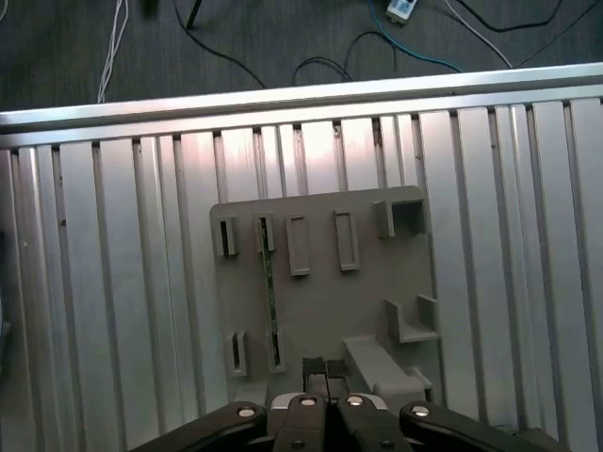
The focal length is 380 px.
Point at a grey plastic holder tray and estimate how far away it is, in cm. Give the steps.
Location: (349, 254)
Endpoints: (222, 314), (431, 295)
Size in pixels = sqrt((431 - 222)^2 + (314 - 295)^2) = 210 px
True size ≈ 20.4 cm
Distance = focal length * true size / size in pixels = 380 * 20.4 / 210 = 36.9 cm
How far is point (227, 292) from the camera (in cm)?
36.0
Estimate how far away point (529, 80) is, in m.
0.375
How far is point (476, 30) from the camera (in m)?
1.277
